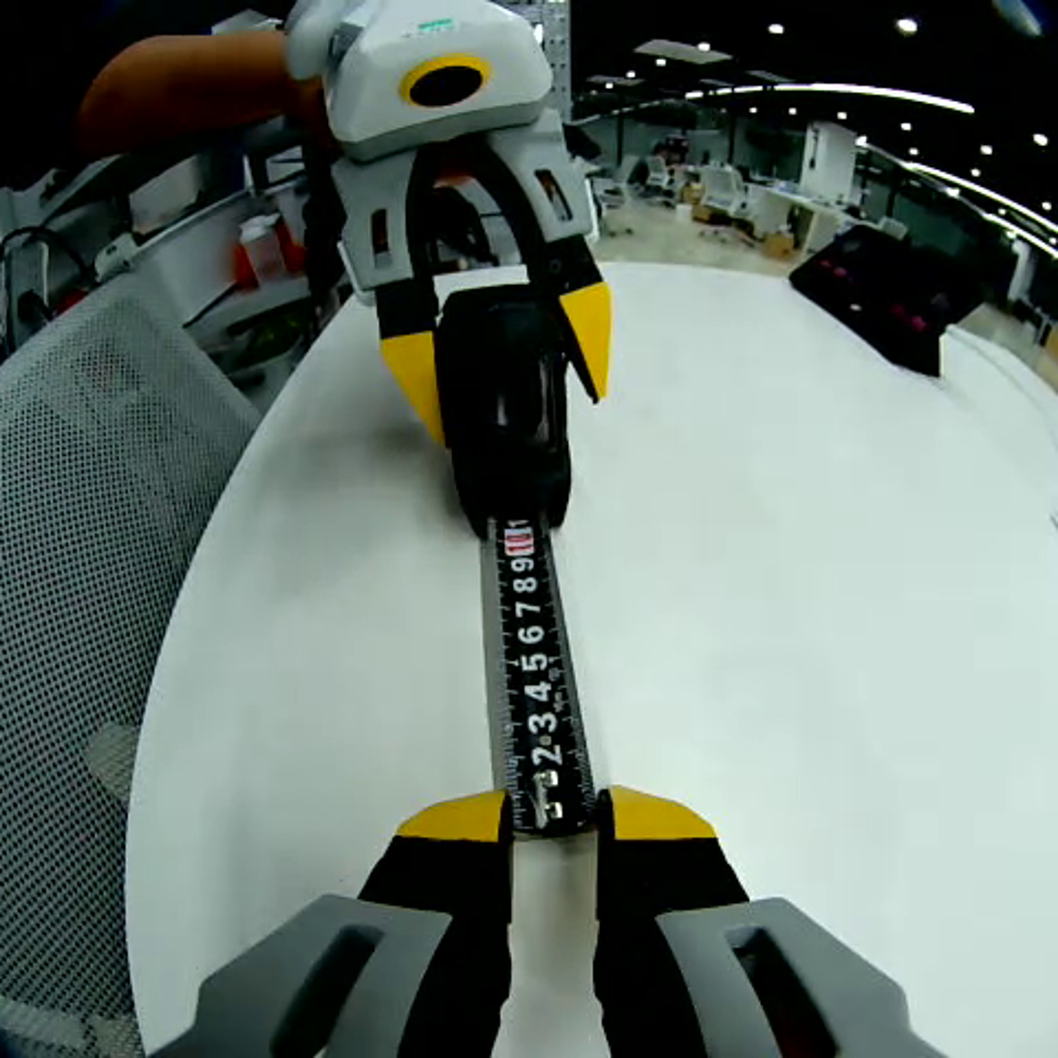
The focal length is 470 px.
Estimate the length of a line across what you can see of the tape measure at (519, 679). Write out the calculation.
Real size ≈ 2.5 cm
Edges: (491, 684), (571, 670)
Size in pixels = √((571 - 491)² + (684 - 670)²) = 81 px
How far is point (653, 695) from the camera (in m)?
0.148
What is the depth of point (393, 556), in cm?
18.6
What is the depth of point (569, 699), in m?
0.135
